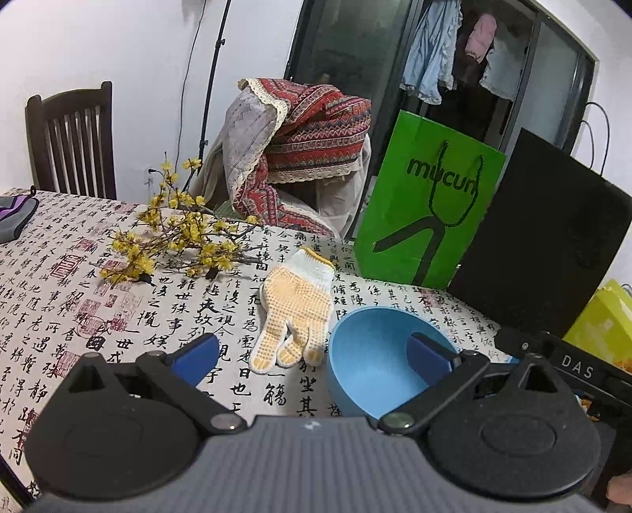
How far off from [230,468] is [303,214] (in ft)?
3.287

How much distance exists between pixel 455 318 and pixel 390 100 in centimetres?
170.7

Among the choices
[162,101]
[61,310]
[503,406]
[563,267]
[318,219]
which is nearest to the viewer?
[503,406]

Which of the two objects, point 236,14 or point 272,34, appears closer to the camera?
point 236,14

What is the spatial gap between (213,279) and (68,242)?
0.289 metres

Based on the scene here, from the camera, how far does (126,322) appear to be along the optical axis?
0.304 metres

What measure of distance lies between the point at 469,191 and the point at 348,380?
1.109 feet

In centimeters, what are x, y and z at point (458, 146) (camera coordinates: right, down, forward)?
(21.5, -17.2, 37.8)

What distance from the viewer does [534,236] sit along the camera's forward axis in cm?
39.4

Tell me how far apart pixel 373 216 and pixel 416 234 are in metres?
0.082

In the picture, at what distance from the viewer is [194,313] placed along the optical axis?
34.9cm

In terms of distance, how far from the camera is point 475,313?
490 mm

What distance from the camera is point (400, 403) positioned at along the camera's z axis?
0.302 metres

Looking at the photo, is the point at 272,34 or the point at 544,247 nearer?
the point at 544,247

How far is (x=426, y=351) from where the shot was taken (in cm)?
11.5

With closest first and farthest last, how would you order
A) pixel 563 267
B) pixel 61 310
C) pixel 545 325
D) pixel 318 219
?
pixel 61 310 → pixel 563 267 → pixel 545 325 → pixel 318 219

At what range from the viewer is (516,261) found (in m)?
0.426

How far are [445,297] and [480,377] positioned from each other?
18.61 inches

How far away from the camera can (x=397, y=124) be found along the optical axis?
0.433 metres

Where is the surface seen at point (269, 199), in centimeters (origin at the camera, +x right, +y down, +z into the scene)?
(-13.2, -18.8, 85.8)

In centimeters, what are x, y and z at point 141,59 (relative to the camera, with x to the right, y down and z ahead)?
(-78.0, -91.9, 92.9)

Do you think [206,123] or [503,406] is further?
[206,123]

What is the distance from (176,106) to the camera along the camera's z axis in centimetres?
144.2
